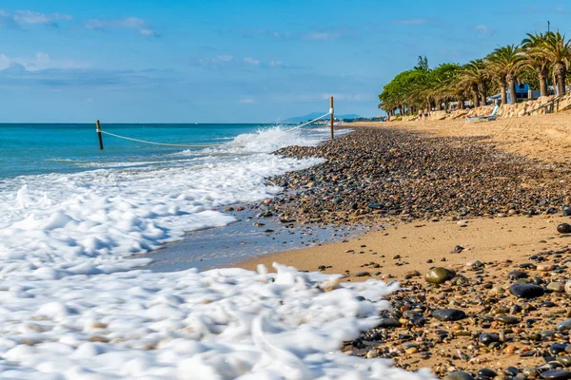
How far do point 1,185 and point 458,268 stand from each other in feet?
41.4

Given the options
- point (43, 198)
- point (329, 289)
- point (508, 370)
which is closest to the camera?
point (508, 370)

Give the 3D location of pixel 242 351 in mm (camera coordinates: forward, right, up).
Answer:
(3252, -256, -959)

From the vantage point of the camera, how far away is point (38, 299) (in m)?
4.55

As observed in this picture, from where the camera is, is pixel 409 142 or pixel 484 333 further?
pixel 409 142

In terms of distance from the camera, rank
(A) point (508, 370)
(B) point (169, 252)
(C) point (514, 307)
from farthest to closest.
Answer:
(B) point (169, 252), (C) point (514, 307), (A) point (508, 370)

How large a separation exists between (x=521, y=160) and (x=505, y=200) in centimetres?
548

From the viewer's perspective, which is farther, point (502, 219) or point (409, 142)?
point (409, 142)

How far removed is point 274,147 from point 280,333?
24.5 m

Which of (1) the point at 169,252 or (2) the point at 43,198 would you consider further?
(2) the point at 43,198

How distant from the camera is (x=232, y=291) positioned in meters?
4.52

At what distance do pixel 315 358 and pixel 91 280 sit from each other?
286 centimetres

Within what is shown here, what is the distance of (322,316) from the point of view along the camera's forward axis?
379cm

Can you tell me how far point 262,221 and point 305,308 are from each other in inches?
155

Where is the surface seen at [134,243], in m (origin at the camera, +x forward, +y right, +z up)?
(6.83, -1.87, -0.67)

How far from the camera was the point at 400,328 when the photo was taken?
352 cm

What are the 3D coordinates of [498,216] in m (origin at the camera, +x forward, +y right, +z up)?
(6.75, 2.61, -0.32)

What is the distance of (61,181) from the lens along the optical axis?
13984 millimetres

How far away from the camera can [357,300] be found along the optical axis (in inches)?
156

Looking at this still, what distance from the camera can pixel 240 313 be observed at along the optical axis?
387 centimetres

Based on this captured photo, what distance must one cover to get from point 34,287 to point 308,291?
2.51 m

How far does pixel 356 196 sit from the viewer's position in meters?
9.09

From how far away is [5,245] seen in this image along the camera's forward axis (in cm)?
651
